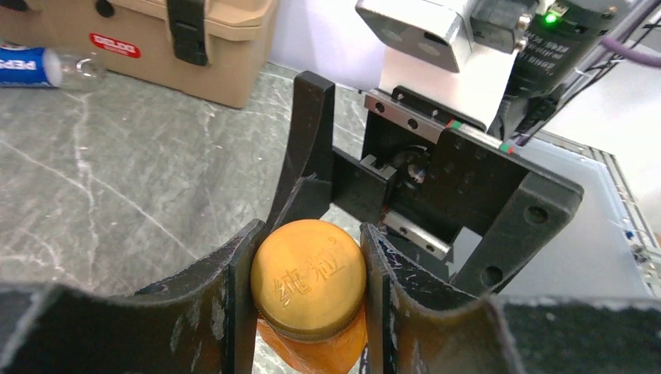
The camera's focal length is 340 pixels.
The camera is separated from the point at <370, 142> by 20 cm.
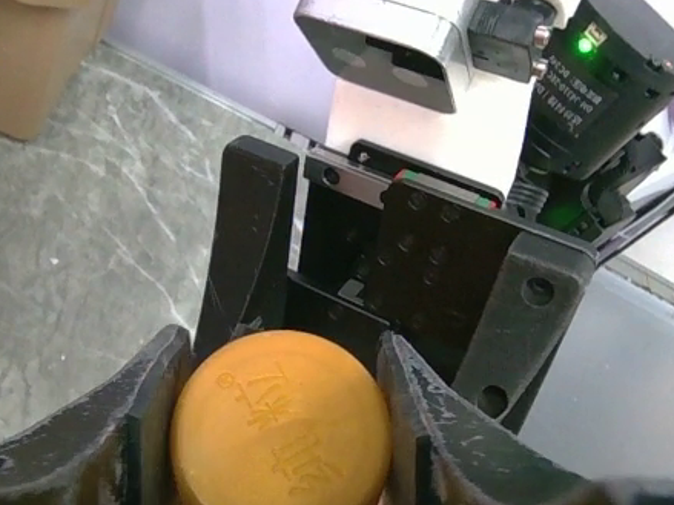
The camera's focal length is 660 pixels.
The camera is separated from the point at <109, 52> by 64 cm.
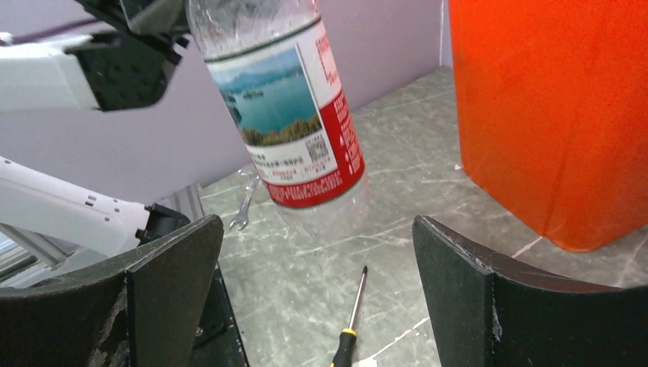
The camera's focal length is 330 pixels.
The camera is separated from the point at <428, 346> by 37 cm.
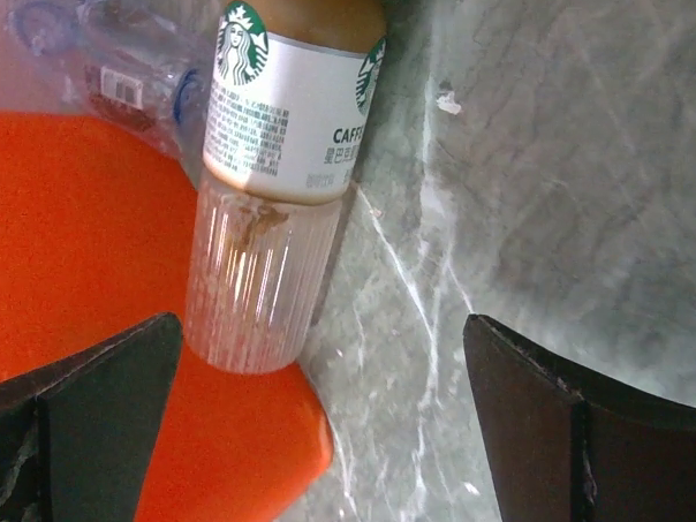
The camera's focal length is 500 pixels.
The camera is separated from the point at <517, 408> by 10 cm.
